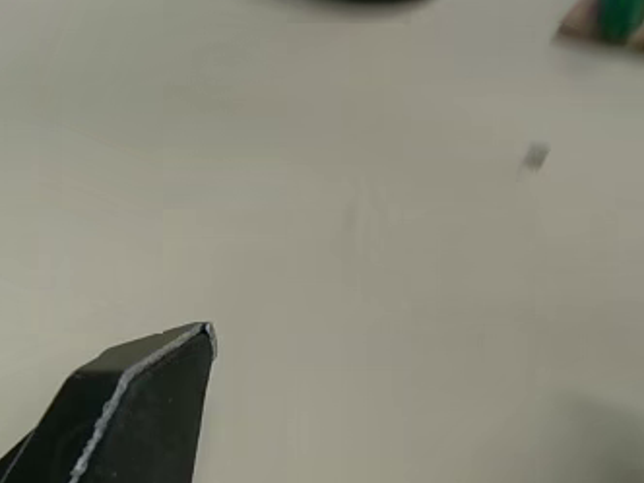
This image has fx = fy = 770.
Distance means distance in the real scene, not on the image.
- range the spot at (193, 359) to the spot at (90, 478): 30 millimetres
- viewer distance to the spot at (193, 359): 96 millimetres
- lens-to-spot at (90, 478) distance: 67 millimetres
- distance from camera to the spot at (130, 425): 75 millimetres
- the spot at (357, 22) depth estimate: 228 millimetres
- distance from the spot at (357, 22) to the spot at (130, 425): 176 millimetres
